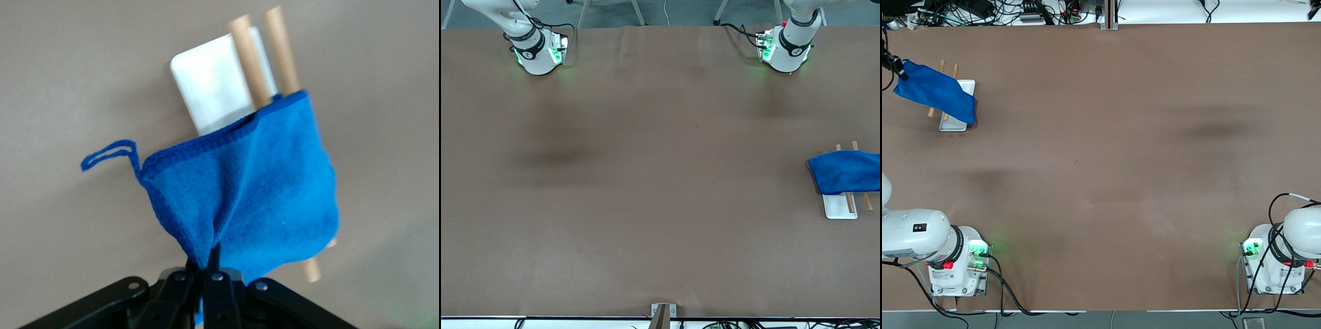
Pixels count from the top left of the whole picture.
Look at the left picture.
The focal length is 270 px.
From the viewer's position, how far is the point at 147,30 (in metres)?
0.28

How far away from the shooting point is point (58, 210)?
0.980 feet

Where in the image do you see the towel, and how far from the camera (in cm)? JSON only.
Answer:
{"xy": [254, 193], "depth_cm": 20.8}

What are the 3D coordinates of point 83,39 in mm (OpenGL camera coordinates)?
(-140, 129, -266)

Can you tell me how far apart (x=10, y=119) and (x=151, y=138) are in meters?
0.14

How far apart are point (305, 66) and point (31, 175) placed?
343mm

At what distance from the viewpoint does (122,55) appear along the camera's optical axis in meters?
0.28

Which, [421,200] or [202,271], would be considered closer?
[202,271]

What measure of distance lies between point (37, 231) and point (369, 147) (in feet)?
1.48

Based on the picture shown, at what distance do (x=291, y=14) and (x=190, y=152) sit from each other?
0.833 ft

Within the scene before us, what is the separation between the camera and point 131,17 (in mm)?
272

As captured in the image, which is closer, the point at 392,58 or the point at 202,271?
the point at 202,271

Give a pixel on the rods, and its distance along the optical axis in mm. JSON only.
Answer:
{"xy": [282, 51], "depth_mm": 321}

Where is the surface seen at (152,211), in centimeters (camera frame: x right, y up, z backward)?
(-8.6, -5.4, -32.8)

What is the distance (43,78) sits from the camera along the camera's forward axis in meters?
0.27

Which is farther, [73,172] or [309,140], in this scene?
[73,172]

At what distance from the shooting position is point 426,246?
0.48 m

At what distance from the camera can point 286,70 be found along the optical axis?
328 mm

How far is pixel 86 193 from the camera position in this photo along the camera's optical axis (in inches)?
11.92
